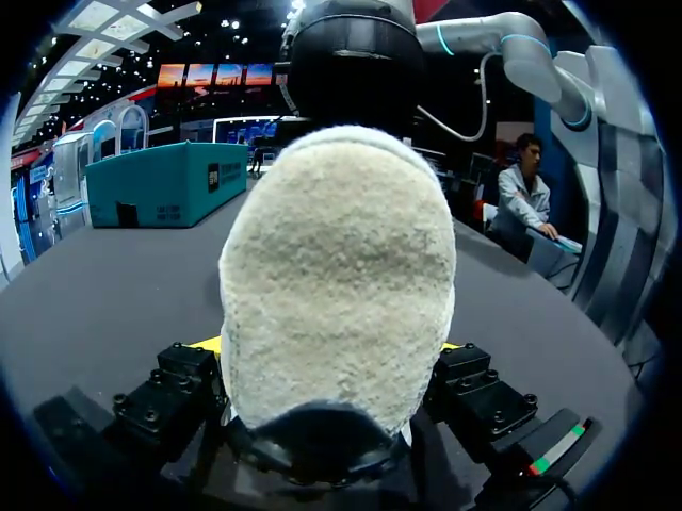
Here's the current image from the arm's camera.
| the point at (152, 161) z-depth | 0.25m. |
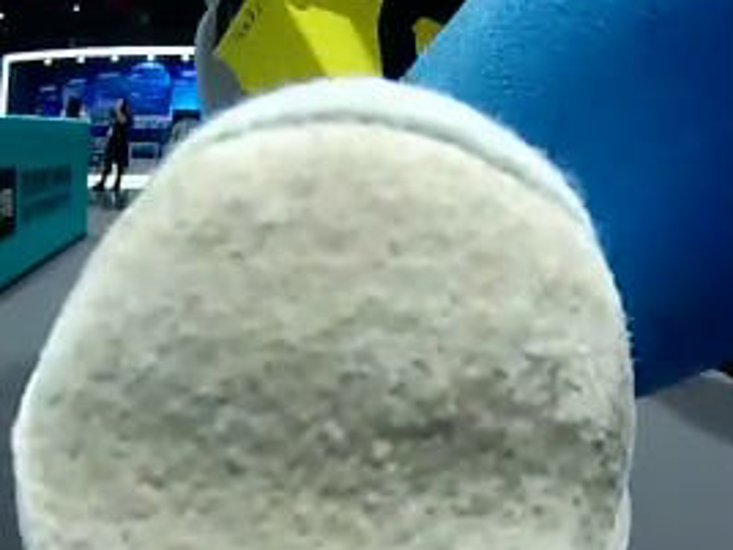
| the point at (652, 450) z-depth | 0.27m. |
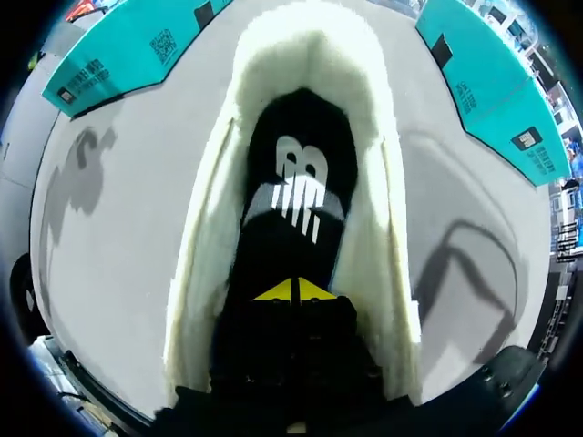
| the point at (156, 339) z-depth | 0.12m. |
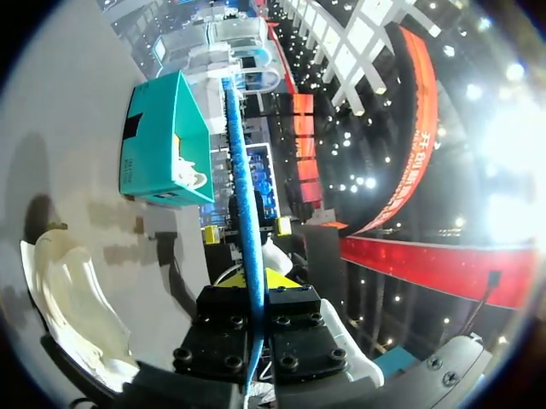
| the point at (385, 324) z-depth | 3.83m. |
